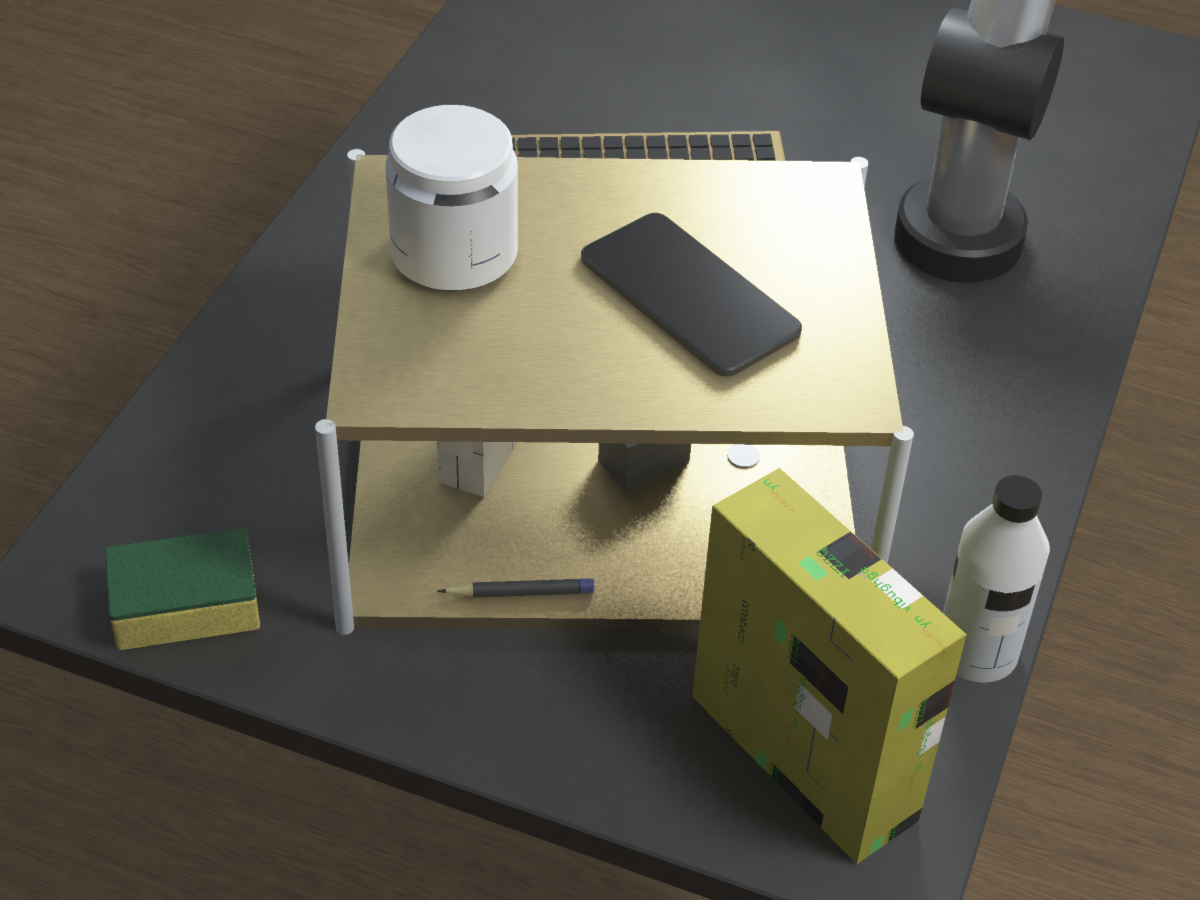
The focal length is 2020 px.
Question: By what amount is the spot at pixel <1110, 698> deeper than the bottle seen at <998, 579>?
[A] 1.57 m
[B] 0.67 m
[C] 0.44 m
[D] 1.02 m
Answer: D

Question: Is the coin seen at <743, 455> or is the box seen at <823, 662> the farther one from the camera?
[A] the coin
[B] the box
Answer: A

Question: the depth at the pen seen at <524, 588>?
[A] 2.81 m
[B] 1.42 m
Answer: B

Question: Now find how far the bottle seen at <998, 579> is from the coin seen at <743, 455>.
[A] 0.27 m
[B] 0.42 m
[C] 0.17 m
[D] 0.65 m
Answer: A

Question: Could you check which is nearer to the camera, the spot at pixel <1116, 597> or the spot at pixel <645, 398>?
[A] the spot at pixel <645, 398>
[B] the spot at pixel <1116, 597>
Answer: A

